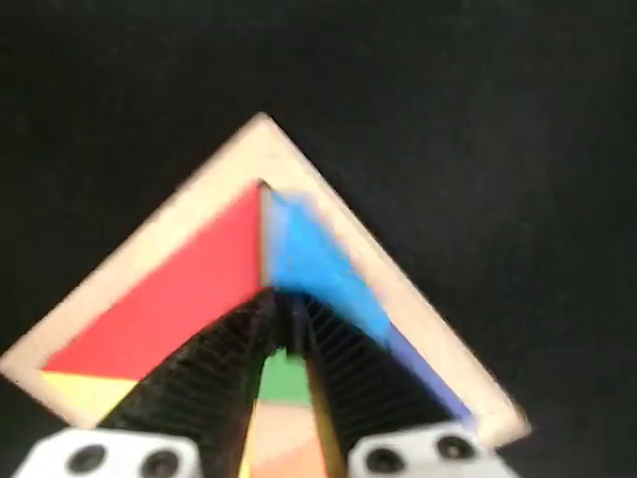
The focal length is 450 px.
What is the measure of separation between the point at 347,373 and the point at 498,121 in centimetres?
6.8

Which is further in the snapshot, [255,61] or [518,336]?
[518,336]

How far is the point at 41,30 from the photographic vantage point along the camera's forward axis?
10.0 centimetres

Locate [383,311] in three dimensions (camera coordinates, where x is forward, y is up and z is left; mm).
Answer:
(132, -23, -21)

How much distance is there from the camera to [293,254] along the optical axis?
0.403 ft

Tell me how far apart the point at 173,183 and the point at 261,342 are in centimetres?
4.6

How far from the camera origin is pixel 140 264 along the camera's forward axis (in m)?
0.12

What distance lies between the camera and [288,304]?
12.8 centimetres

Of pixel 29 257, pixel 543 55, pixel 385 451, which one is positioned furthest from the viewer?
pixel 29 257

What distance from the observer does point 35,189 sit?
0.386 feet

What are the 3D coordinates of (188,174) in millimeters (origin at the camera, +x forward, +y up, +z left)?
(115, 15, 32)

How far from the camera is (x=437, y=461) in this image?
0.07 meters

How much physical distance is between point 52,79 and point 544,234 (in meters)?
0.13

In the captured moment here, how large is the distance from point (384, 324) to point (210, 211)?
6.0 cm

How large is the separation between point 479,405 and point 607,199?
75 millimetres

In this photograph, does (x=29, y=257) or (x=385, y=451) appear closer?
(x=385, y=451)

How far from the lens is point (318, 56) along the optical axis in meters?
0.10

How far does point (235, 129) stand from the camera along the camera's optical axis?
0.11 metres

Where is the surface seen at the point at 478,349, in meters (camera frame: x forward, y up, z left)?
(0.141, -0.036, -0.052)

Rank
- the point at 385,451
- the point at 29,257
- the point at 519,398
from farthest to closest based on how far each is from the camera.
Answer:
1. the point at 519,398
2. the point at 29,257
3. the point at 385,451

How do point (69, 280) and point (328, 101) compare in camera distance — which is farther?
point (69, 280)

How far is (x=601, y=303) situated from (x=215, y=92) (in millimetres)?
122

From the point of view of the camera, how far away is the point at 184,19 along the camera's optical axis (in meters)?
0.10
